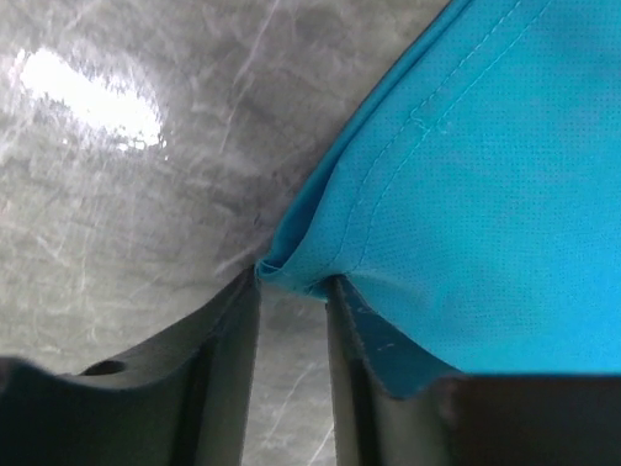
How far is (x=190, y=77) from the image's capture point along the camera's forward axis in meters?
0.121

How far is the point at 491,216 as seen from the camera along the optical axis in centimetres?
14.8

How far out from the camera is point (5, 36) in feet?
0.365

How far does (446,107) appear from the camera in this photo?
0.431 feet

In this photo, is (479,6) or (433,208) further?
(433,208)

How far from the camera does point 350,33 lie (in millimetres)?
122

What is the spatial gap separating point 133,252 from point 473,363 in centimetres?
12.3

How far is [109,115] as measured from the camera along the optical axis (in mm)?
123

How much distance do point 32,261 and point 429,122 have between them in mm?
120

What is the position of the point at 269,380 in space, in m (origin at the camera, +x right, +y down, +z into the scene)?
(-0.015, 0.053, 0.174)

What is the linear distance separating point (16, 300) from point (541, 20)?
6.63 inches

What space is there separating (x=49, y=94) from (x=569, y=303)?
6.88 inches

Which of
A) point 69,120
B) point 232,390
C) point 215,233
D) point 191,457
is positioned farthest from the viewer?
point 215,233

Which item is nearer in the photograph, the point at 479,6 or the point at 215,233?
the point at 479,6

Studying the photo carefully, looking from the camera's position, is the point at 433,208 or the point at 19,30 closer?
the point at 19,30

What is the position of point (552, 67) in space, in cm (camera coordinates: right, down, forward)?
(6.6, -4.5, 13.0)

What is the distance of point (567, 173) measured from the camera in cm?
14.5

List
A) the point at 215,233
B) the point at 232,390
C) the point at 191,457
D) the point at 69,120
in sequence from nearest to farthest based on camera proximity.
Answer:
the point at 191,457 < the point at 232,390 < the point at 69,120 < the point at 215,233

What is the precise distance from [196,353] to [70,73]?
79 mm

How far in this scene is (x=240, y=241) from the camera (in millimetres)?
146

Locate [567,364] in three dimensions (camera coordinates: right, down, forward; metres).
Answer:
(0.098, 0.050, 0.184)

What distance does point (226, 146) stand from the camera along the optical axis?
0.131 m
